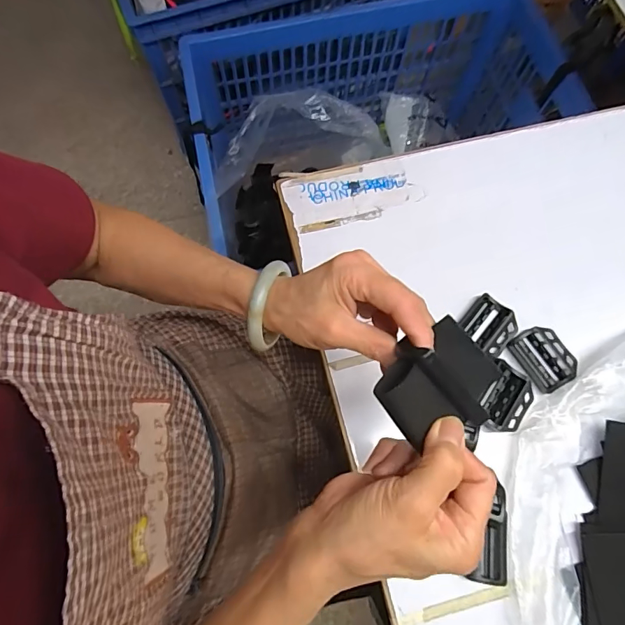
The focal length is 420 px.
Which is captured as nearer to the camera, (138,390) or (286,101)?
(138,390)

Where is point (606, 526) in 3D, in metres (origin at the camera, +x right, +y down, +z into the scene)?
(0.255, 0.185, 0.390)

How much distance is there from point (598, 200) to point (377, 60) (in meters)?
0.80

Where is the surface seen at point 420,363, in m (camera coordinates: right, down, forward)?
(0.061, 0.028, 0.245)

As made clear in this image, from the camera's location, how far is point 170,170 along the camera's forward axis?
1.35m

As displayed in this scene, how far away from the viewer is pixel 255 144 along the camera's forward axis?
83.9 cm

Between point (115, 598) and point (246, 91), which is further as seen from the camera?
point (246, 91)

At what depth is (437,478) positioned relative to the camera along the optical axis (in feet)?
0.74

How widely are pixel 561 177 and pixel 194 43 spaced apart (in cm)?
80.5

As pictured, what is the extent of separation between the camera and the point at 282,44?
998 millimetres

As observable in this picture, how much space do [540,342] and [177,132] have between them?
1.22 metres

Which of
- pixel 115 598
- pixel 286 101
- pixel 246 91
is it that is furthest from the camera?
pixel 246 91

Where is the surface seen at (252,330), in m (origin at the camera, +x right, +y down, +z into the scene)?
(-0.043, 0.012, 0.300)

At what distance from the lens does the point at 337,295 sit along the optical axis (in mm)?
268

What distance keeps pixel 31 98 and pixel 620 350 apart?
1.99 meters

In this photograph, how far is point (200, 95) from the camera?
1044 mm

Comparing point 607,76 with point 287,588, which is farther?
point 607,76

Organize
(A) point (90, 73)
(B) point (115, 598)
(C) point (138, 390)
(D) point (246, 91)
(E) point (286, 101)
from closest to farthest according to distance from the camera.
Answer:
1. (B) point (115, 598)
2. (C) point (138, 390)
3. (E) point (286, 101)
4. (D) point (246, 91)
5. (A) point (90, 73)

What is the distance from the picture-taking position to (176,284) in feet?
1.11

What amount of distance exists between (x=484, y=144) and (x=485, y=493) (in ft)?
1.34

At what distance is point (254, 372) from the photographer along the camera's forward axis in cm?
48.4

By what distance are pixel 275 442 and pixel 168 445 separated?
19.8 cm

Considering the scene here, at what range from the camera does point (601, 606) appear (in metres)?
0.37
